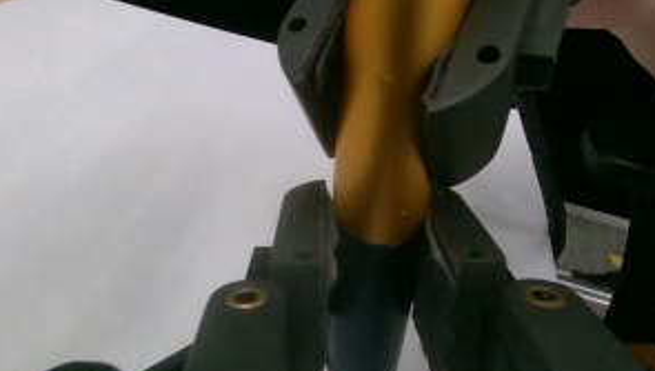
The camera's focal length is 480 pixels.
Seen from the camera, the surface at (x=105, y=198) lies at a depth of 26.4 centimetres.
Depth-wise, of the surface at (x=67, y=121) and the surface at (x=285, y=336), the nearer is the surface at (x=285, y=336).
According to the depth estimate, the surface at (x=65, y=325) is 19.9 centimetres from the camera.
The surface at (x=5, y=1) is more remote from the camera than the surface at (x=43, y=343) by 29.4 centimetres.
